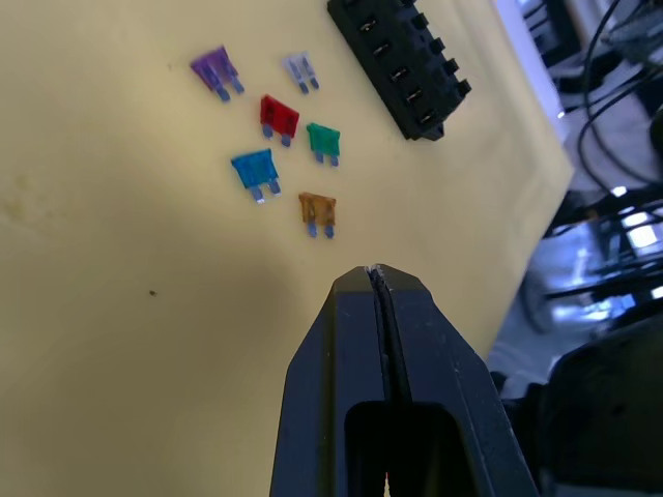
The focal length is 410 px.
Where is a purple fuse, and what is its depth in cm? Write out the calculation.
Location: (214, 70)
Edges: (206, 54), (229, 99)
Span in the image = √((229 − 206)² + (99 − 54)²) = 51 px
Actual span ≈ 2.0 cm
Depth = focal length × actual span ÷ span in the image = 410 × 2.0 ÷ 51 = 16.1 cm
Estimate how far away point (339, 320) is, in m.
0.070
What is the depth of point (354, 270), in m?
0.097
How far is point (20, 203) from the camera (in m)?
0.111
